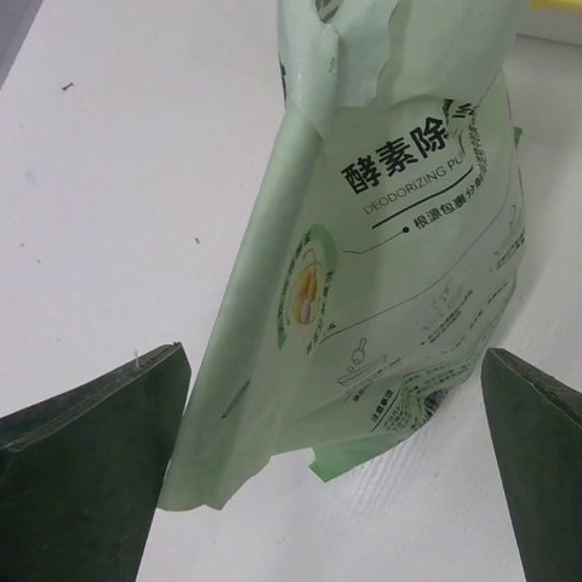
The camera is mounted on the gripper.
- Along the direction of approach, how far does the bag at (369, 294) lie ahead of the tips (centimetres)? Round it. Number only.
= 4
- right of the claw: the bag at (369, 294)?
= yes
